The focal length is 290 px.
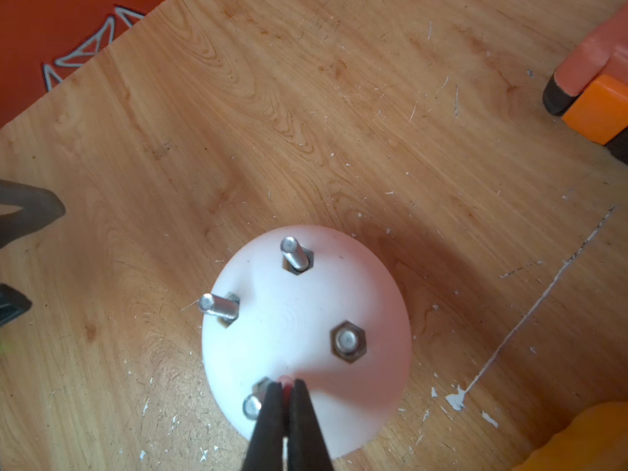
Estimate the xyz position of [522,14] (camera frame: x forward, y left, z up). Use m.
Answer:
(0.301, -0.201, 0.201)

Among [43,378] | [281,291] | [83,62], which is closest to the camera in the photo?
[281,291]

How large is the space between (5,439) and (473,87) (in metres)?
0.522

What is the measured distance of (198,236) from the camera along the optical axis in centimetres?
27.6

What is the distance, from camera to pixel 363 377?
11.9 centimetres

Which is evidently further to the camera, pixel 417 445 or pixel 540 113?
pixel 540 113

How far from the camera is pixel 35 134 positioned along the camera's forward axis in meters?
0.359

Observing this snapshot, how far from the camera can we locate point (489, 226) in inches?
9.57

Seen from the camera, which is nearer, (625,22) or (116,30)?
(625,22)

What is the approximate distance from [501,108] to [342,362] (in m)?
0.267

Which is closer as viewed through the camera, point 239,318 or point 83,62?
point 239,318

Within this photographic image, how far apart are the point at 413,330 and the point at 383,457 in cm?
8.2

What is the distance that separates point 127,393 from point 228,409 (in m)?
0.176

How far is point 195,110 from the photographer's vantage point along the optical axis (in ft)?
1.075

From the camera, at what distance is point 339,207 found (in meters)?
0.265

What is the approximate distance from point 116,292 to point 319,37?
337 mm

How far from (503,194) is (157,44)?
0.441 metres

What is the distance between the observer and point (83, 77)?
0.379 meters

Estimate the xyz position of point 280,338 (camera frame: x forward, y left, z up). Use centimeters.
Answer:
(12.0, 1.5, -3.9)

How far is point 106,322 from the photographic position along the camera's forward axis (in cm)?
26.2

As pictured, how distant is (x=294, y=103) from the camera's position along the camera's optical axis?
30.9 cm

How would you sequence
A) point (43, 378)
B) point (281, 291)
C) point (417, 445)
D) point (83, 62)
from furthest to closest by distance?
point (83, 62) > point (43, 378) > point (417, 445) > point (281, 291)

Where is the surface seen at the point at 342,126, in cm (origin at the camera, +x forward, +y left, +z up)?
(29.1, -2.7, 10.0)
